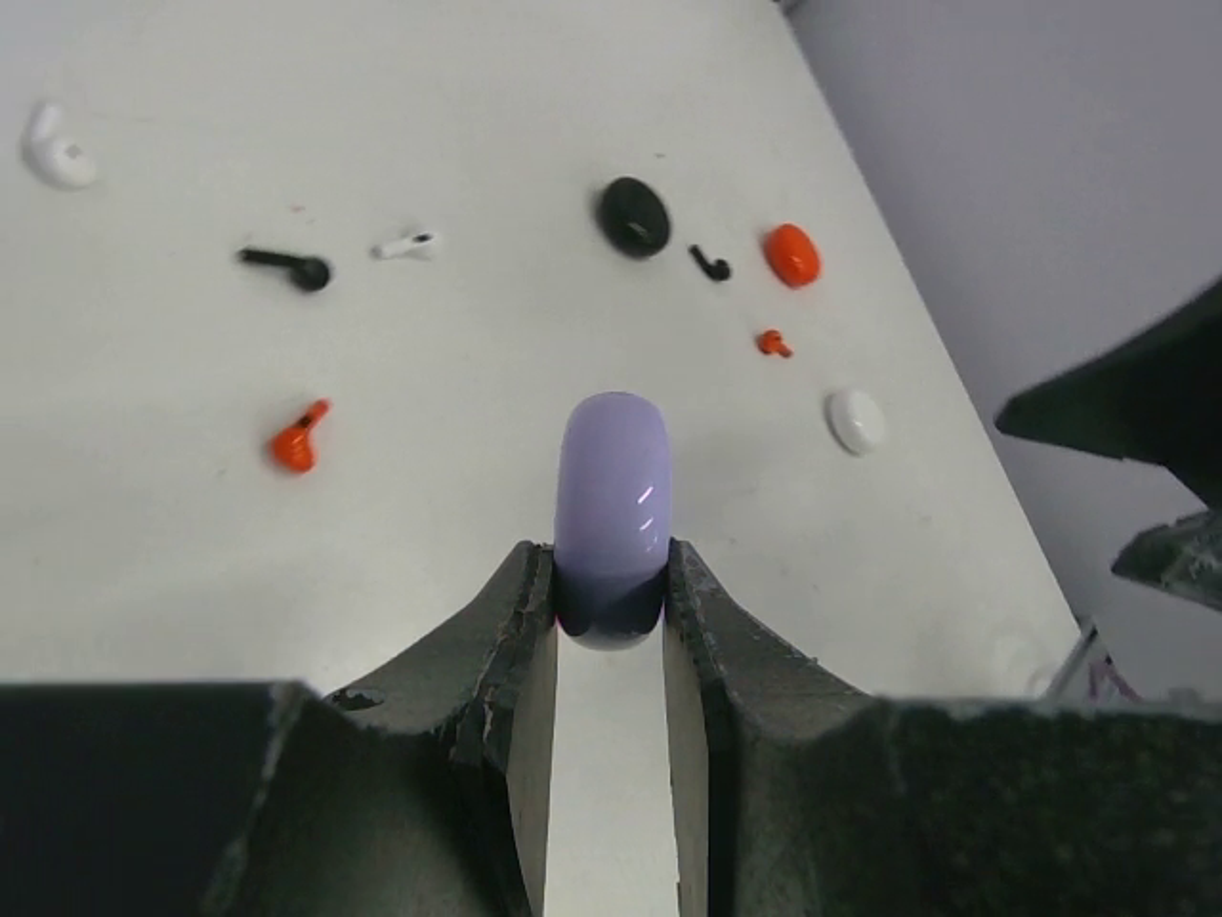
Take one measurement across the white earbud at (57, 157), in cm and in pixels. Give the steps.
Physical span ≈ 2.8 cm
Opposite edges: (32, 116), (76, 187)
Apparent span = sqrt((76 - 32)^2 + (187 - 116)^2) = 84 px
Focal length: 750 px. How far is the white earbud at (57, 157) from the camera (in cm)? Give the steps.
Distance = focal length * physical span / apparent span = 750 * 2.8 / 84 = 25.0 cm
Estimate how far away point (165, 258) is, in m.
0.264
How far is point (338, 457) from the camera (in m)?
0.280
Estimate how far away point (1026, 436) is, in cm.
27.2
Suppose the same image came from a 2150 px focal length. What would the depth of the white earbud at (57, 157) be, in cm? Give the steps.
Distance = focal length * physical span / apparent span = 2150 * 2.8 / 84 = 71.7 cm
